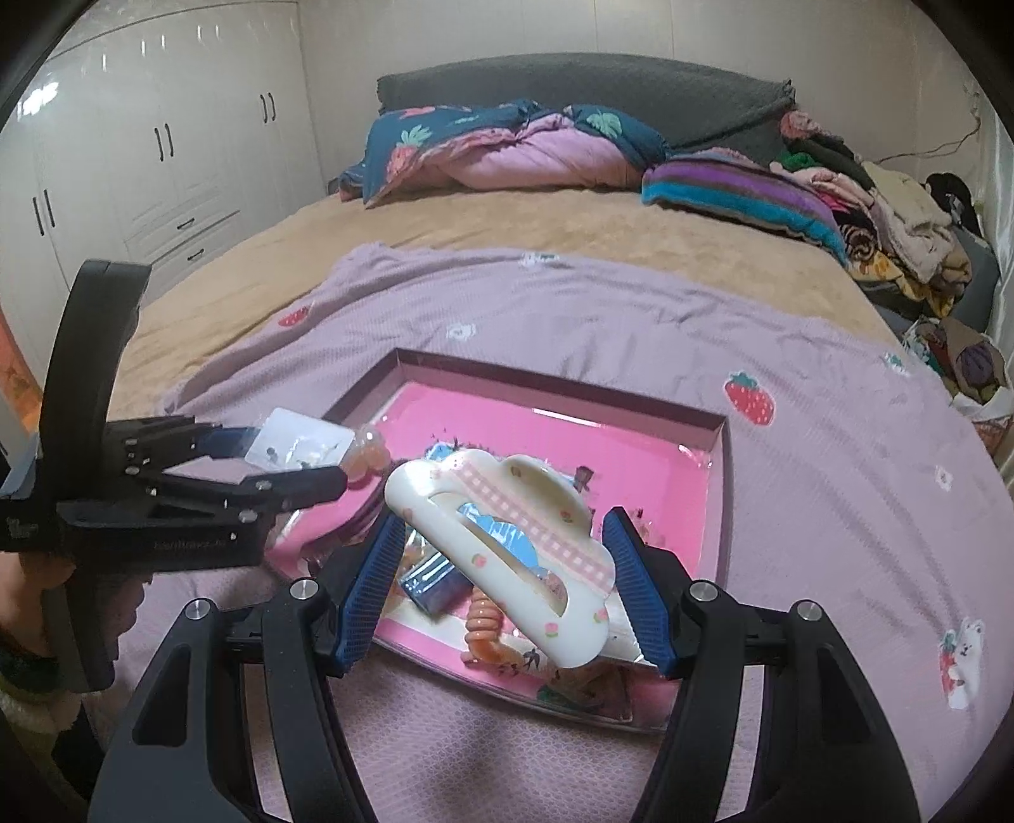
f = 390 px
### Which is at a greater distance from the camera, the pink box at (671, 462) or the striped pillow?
The striped pillow.

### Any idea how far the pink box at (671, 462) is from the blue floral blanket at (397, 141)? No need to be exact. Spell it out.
One hundred twenty-five centimetres.

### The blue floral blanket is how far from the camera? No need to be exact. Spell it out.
Ninety-nine centimetres.

